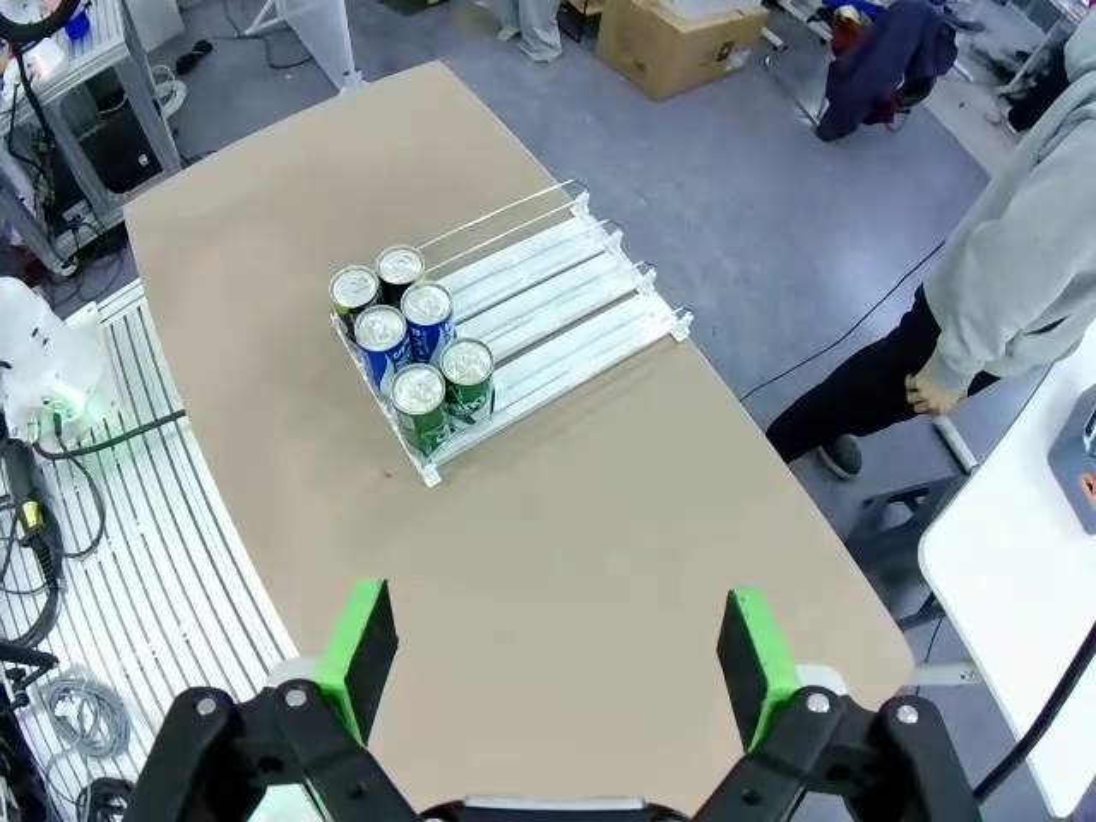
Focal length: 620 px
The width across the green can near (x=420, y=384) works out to 4.7 cm.
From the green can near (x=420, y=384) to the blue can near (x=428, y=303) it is 8.8 cm.
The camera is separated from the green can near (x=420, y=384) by 56.4 cm.
